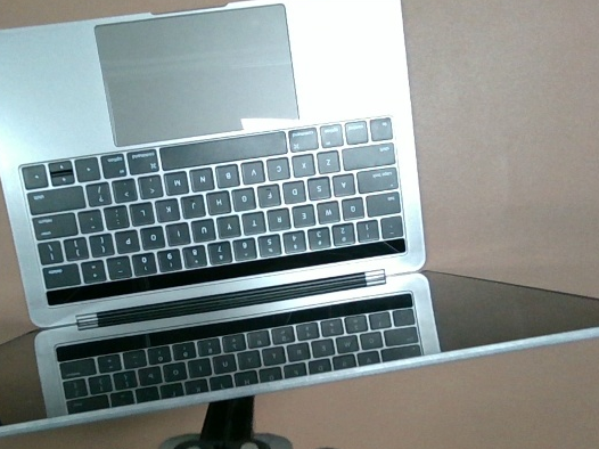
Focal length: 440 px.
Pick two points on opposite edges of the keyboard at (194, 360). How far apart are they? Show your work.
Real span: about 16.7 cm
Opposite edges: (60, 381), (417, 327)
Span in the image = sqrt((417 - 60)^2 + (381 - 327)^2) = 361 px
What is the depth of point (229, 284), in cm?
33.3
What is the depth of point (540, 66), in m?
0.335
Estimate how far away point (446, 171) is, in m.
0.340
